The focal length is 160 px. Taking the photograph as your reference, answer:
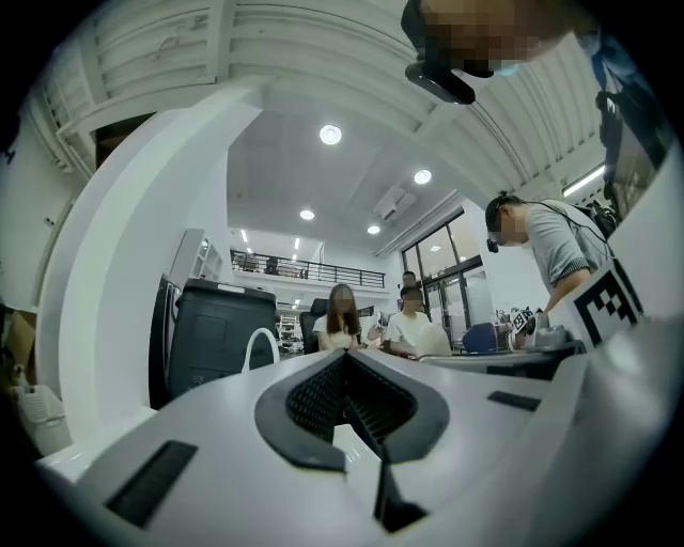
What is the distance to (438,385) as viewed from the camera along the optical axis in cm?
5.8

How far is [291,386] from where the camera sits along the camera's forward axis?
0.061 metres

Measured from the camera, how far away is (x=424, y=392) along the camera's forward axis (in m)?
0.054

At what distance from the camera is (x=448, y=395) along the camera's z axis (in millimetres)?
50

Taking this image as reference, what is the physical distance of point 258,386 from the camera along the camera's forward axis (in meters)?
0.060

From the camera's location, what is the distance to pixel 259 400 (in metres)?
0.051

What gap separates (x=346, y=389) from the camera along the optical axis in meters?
0.094
